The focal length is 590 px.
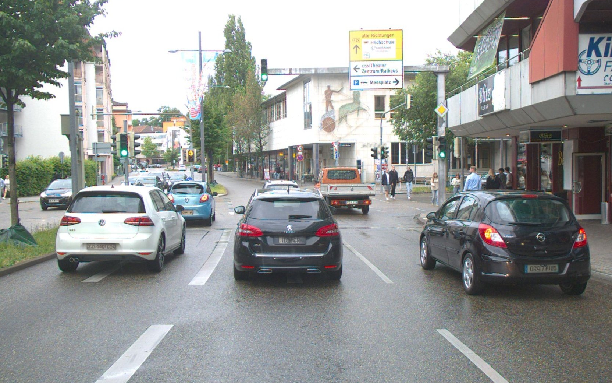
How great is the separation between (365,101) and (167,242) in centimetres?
4664

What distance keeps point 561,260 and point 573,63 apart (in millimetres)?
6548

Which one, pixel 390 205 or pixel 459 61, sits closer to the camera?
pixel 390 205

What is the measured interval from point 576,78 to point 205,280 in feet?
30.0

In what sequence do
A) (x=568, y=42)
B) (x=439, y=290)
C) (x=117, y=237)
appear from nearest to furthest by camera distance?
(x=439, y=290) → (x=117, y=237) → (x=568, y=42)

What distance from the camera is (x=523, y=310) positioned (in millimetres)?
7566

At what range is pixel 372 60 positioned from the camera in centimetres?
2283

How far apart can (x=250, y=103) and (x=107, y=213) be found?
6931cm

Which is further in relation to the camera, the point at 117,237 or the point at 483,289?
the point at 117,237

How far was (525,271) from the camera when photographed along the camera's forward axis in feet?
26.0

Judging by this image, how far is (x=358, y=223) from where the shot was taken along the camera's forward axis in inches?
822

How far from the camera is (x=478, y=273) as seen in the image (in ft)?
27.6

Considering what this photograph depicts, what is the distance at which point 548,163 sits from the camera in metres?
23.1

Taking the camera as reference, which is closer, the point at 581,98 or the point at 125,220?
the point at 125,220

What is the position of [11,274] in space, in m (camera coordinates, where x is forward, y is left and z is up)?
(9.95, 4.91, -1.31)

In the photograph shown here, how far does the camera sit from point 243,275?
923cm

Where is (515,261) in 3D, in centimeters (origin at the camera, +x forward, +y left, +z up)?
(796, -281, -89)

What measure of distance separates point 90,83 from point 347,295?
253 feet

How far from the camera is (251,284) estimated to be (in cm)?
926

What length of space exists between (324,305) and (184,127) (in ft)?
141

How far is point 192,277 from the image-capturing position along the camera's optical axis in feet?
31.8

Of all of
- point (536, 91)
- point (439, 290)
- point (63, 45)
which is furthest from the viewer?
point (536, 91)

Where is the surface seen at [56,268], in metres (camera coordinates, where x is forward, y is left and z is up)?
(10.90, 4.56, -1.34)
